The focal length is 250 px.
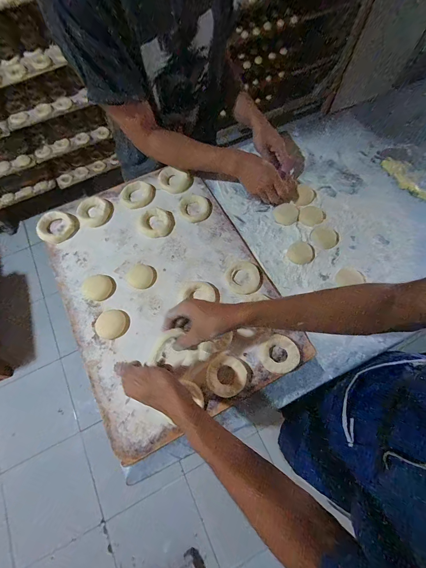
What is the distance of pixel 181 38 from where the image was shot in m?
0.546

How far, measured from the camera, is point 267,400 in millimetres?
493

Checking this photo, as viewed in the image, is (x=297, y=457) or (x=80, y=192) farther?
(x=80, y=192)

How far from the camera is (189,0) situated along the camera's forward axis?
47.7 cm

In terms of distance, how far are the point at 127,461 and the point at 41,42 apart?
5.498ft

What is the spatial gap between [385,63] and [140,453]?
1055 mm

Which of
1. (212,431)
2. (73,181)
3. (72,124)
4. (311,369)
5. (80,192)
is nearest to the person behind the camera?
(212,431)

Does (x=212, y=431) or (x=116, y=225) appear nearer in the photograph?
(x=212, y=431)

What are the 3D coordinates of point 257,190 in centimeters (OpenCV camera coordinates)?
(10.7, -22.6, 61.5)

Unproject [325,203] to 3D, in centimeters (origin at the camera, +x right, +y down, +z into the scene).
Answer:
(28.9, -20.6, 65.2)

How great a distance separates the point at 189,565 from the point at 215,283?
4.164 ft

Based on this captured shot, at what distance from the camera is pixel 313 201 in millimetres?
651

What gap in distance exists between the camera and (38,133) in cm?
137.5

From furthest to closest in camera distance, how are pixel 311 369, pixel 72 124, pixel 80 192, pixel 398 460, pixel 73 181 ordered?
1. pixel 80 192
2. pixel 73 181
3. pixel 72 124
4. pixel 311 369
5. pixel 398 460

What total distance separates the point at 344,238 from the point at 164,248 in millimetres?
434

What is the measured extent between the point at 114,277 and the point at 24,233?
160.2 centimetres

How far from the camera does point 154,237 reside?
0.612 metres

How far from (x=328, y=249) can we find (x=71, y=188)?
171.4cm

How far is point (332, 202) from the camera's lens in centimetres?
65.5

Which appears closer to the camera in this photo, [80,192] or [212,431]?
[212,431]

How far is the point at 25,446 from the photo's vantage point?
1.313m

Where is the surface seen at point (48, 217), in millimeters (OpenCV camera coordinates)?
(-404, -162, 622)

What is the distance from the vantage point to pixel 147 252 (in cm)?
59.7
